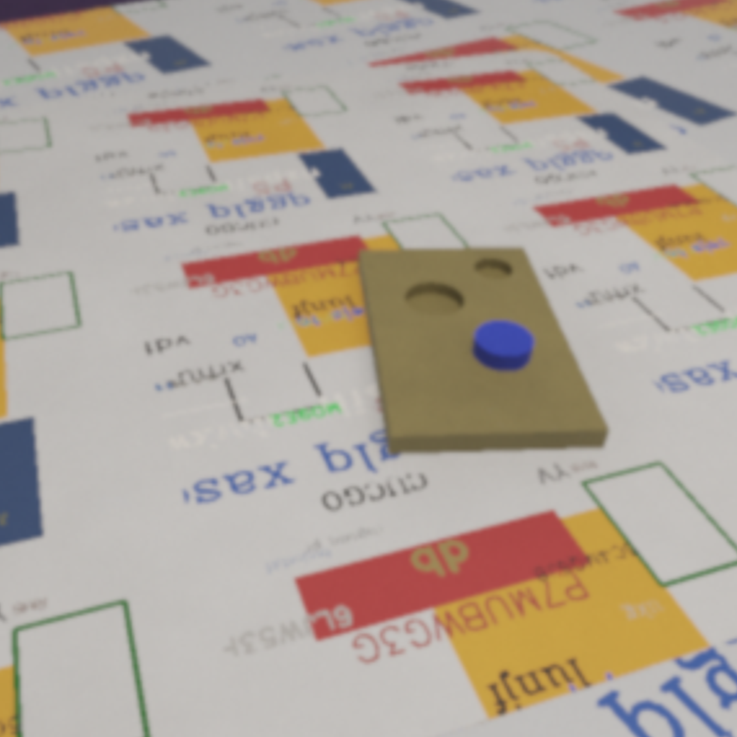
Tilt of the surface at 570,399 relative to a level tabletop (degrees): 0
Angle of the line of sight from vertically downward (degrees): 51
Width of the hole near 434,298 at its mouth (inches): 1
